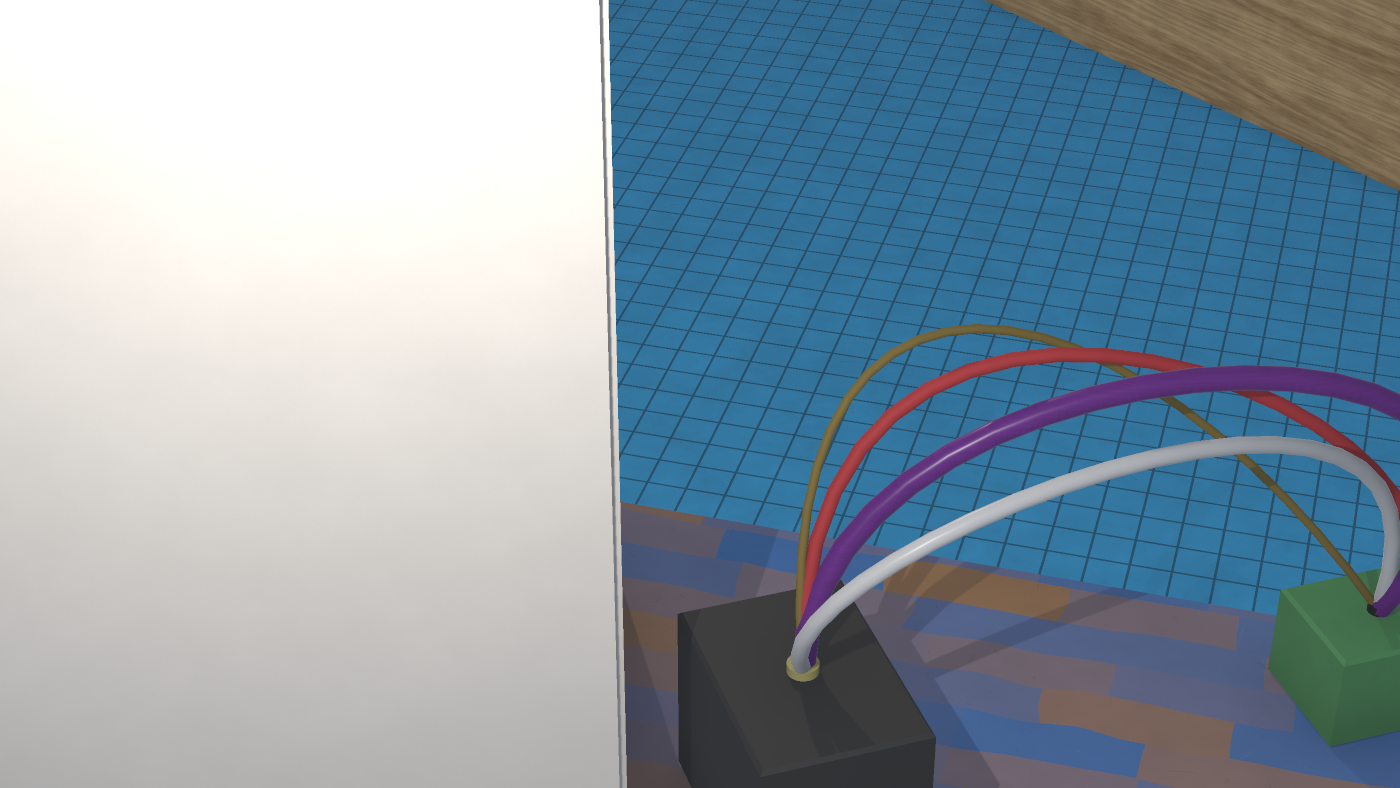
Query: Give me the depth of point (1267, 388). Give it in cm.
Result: About 121.4 centimetres.
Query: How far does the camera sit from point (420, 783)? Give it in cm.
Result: About 114.8 centimetres.
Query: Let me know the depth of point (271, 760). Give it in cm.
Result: About 113.5 centimetres.
